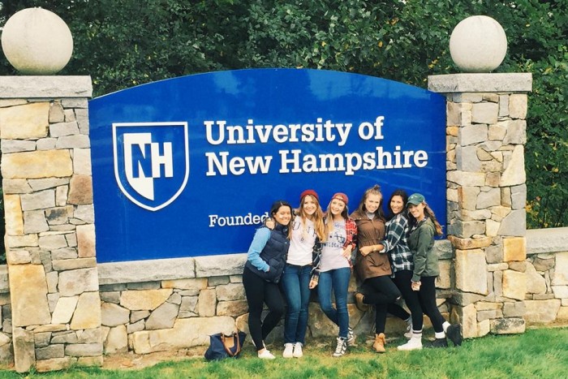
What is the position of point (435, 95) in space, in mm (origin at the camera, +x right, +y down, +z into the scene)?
(1400, -871, 6965)

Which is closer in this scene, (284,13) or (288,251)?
(288,251)

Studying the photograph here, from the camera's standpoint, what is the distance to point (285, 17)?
8594mm

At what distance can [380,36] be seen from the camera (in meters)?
8.36

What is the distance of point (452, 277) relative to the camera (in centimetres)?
698

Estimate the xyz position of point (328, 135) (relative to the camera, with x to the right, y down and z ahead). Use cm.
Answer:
(40, -49, 675)

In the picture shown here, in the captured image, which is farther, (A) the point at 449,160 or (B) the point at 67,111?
(A) the point at 449,160

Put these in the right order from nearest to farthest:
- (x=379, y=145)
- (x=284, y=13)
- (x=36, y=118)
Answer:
(x=36, y=118) → (x=379, y=145) → (x=284, y=13)

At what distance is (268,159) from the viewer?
661cm

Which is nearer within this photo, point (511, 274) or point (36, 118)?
point (36, 118)

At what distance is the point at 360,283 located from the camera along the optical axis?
22.4ft

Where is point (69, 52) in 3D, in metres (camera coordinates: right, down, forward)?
(-1.70, -1.09, 5.96)

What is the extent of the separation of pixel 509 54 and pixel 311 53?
272 cm

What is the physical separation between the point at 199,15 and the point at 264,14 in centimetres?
122

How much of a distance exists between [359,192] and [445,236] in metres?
0.95

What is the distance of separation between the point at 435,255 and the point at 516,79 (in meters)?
1.76

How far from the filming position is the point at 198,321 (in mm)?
6461

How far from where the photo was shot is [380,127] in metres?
6.88

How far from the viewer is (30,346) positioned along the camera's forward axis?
19.4 feet

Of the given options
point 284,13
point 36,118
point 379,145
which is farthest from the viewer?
point 284,13

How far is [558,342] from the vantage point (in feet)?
21.8

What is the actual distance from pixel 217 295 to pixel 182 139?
1378mm

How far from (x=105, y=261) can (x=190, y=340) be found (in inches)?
39.0
